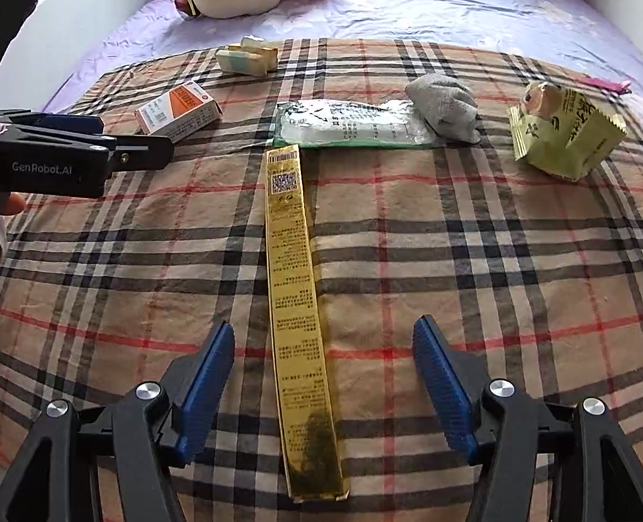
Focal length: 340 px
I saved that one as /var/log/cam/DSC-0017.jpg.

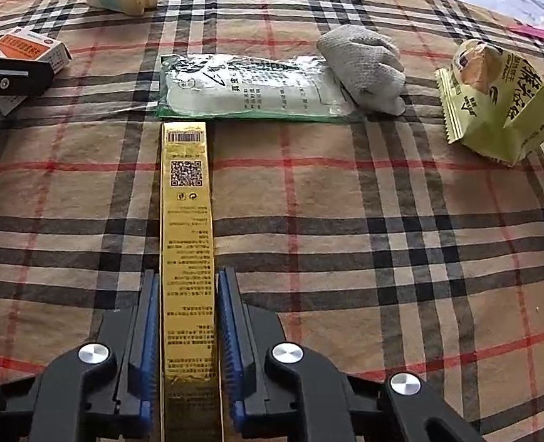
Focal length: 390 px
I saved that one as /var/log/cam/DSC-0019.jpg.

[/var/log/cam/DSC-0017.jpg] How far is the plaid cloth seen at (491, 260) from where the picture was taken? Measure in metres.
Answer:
Looks like 0.137 metres.
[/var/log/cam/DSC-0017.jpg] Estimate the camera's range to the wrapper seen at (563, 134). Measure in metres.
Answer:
The depth is 0.144 metres.
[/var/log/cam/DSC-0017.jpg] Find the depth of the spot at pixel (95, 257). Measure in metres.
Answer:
The camera is 0.157 metres from the spot at pixel (95, 257).
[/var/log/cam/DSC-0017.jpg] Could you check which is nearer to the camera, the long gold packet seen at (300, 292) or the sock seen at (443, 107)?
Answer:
That would be the long gold packet.
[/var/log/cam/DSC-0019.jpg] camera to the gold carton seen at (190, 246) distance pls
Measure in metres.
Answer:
It's roughly 0.122 metres from the lens.
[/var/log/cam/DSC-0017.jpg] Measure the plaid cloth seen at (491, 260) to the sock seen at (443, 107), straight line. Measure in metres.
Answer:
About 0.087 metres, straight-line.
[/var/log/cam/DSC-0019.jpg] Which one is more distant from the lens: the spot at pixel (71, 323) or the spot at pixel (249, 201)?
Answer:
I think the spot at pixel (249, 201).
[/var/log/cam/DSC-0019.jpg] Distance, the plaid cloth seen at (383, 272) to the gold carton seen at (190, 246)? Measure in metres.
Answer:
~0.072 metres
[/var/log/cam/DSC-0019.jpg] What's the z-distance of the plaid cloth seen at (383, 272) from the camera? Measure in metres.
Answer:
Its depth is about 0.142 metres.
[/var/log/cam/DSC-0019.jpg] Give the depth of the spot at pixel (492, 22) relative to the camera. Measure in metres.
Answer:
0.253 metres or so.
